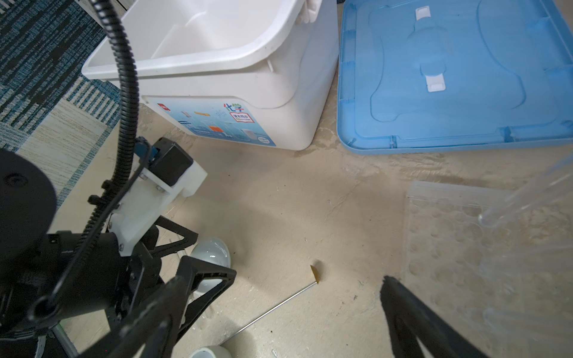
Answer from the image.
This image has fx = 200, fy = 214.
If the gripper needs to retreat from the blue-printed label near [217, 123], does it go left or right from the camera's viewpoint?

right

As a diptych made by cutting this image in two, which panel shows the pale blue lid near [465, 117], right or left?

right

Assuming grippers parked at each side edge of the image and the closer one picks things up, will the right gripper pick up the pale blue lid near [465, 117]?

yes

